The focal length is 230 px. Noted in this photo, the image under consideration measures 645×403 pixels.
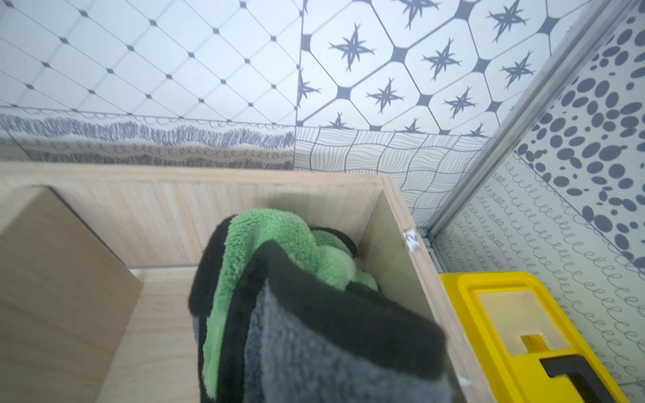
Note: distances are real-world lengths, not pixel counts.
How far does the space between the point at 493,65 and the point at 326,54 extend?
25.9 cm

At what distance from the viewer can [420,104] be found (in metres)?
0.371

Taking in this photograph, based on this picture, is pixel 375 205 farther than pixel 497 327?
No

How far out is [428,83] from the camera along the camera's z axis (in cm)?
34.8

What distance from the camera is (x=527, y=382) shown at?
0.254 metres

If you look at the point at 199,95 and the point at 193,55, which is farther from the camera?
the point at 199,95

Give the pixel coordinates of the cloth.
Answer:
(279,279)

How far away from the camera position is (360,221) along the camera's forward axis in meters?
0.171

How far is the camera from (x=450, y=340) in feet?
0.311

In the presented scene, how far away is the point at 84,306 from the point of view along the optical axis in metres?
0.136

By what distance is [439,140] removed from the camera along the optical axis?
1.403ft

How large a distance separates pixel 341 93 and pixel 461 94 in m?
0.199

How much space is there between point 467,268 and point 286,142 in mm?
489

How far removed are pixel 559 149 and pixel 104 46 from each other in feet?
2.152

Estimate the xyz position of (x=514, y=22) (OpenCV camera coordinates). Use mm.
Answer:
(266, -224, 306)

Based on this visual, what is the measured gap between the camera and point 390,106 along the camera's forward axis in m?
0.368

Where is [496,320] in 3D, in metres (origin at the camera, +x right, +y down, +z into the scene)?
(0.235, 0.151, 0.298)

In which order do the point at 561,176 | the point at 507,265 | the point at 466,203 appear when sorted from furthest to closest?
the point at 466,203 > the point at 507,265 > the point at 561,176
